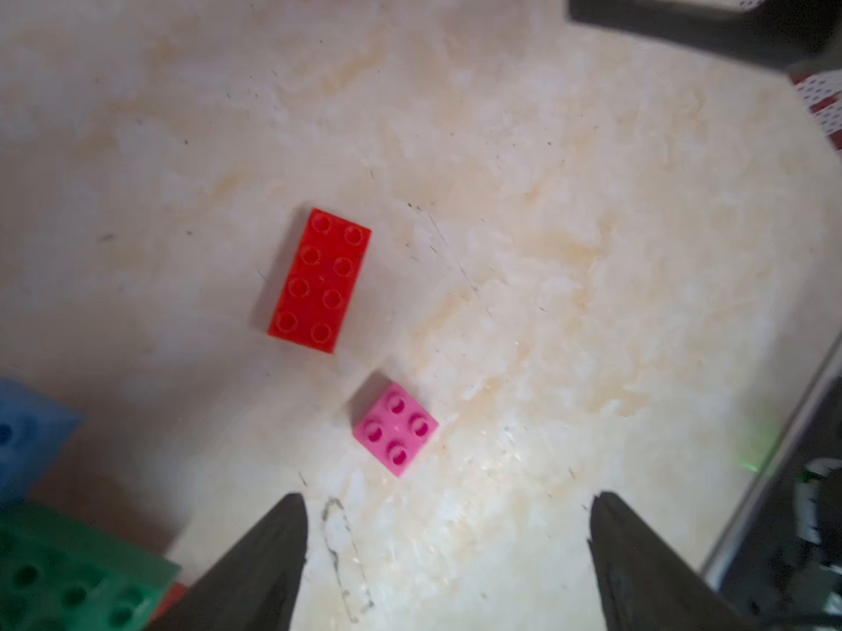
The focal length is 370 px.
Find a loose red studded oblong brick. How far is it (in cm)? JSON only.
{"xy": [319, 281], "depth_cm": 18.6}
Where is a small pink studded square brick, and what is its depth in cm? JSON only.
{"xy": [396, 427], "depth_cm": 18.3}
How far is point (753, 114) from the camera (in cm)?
31.5
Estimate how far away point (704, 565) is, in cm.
24.3
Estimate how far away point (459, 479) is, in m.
0.208
